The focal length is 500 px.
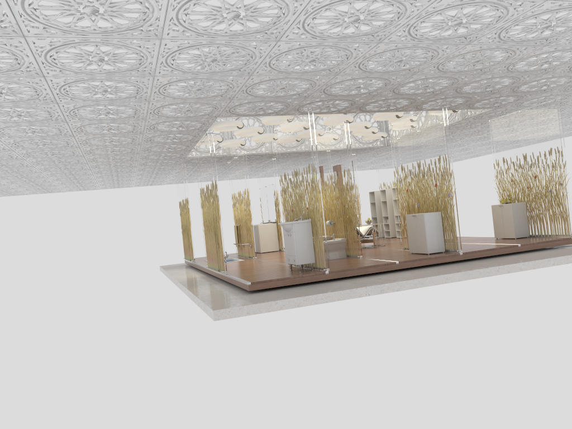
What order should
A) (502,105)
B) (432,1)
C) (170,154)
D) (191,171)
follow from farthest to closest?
(191,171)
(170,154)
(502,105)
(432,1)

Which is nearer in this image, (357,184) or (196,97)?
(196,97)

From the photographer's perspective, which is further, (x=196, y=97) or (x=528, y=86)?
(x=528, y=86)

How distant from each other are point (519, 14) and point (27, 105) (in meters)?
6.32

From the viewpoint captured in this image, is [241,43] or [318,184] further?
[318,184]

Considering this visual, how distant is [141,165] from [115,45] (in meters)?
9.11

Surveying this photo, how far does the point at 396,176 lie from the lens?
1014 cm

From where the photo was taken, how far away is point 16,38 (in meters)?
4.60

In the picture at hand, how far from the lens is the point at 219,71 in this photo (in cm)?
620

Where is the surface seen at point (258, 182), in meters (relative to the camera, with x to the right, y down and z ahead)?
(-0.85, -0.98, 15.45)

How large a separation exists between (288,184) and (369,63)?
9.74 feet

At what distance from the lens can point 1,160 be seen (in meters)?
10.9

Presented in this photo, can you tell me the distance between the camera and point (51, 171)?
1324cm

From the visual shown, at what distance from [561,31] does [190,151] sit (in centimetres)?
847

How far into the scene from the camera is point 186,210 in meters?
13.1

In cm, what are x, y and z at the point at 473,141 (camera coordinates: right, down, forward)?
(617, -239, 1625)

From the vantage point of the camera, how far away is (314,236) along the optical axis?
7928 millimetres

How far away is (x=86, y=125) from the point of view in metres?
8.36

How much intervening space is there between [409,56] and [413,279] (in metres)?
3.06

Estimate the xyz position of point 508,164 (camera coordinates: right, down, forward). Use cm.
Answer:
(473, -107, 1056)

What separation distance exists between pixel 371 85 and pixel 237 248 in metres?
6.77

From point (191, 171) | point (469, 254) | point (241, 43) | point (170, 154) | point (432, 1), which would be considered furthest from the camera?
point (191, 171)

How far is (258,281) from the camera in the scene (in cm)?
735
